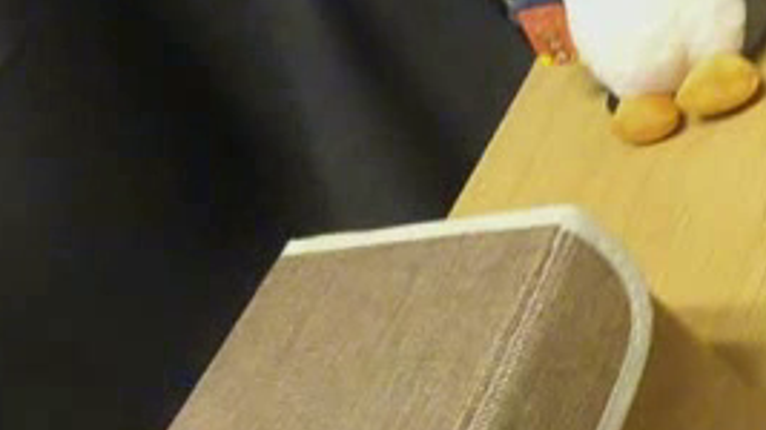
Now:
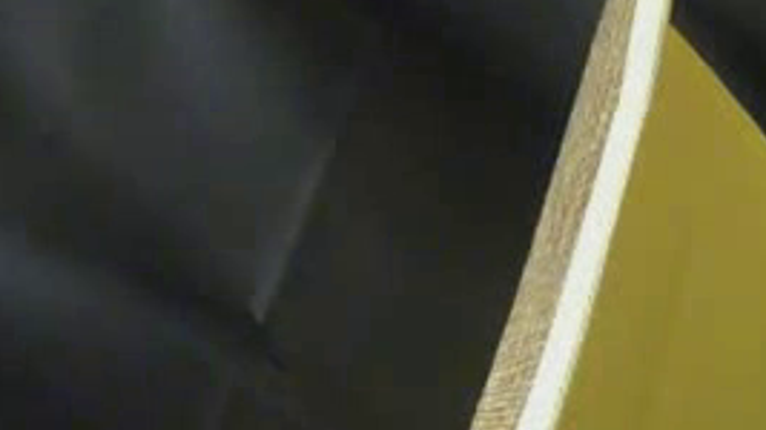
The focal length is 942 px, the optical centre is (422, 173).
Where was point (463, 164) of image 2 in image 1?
[101, 102]
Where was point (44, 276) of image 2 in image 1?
out of view
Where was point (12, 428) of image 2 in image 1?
out of view
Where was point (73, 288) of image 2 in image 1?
out of view
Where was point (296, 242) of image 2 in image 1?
out of view
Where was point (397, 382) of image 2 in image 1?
out of view
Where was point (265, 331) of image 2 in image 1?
out of view
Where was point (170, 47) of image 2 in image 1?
out of view
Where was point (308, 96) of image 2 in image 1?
out of view
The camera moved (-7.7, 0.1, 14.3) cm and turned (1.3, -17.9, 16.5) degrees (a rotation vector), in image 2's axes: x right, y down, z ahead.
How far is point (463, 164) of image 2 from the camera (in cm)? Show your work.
Match in image 1: (101, 102)
Lens distortion: too large to triangulate
Estimated depth ~ 85.8 cm
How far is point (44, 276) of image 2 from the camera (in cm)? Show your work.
Match in image 1: out of view, so can't triangulate
Estimated depth ~ 76.5 cm
